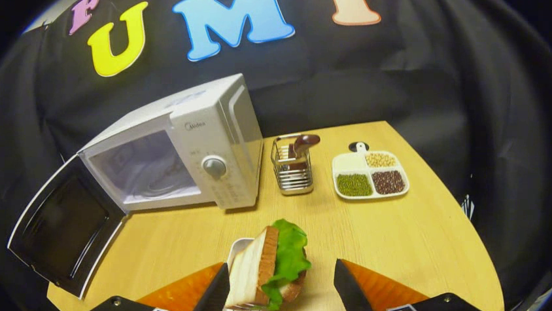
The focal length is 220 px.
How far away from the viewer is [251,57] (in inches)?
22.68

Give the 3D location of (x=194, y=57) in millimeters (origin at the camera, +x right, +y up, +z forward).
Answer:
(-259, 366, 566)

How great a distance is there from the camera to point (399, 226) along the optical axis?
0.283 metres

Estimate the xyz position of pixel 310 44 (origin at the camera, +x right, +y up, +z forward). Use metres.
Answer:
(0.103, 0.387, 0.547)

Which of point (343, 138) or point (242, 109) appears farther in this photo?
point (343, 138)

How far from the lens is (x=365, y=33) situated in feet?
1.658

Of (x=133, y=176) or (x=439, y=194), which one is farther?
(x=133, y=176)

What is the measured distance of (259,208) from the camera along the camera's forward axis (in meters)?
0.414

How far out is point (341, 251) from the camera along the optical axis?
27.9cm

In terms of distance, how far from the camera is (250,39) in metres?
0.545

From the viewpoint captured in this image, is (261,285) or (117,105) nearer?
(261,285)

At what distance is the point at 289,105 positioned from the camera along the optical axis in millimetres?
641

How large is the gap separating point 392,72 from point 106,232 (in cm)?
101.1

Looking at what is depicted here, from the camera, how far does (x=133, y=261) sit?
33.3 centimetres

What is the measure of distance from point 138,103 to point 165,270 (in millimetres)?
638

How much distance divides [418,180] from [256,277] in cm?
37.2

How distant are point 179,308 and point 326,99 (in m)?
0.658
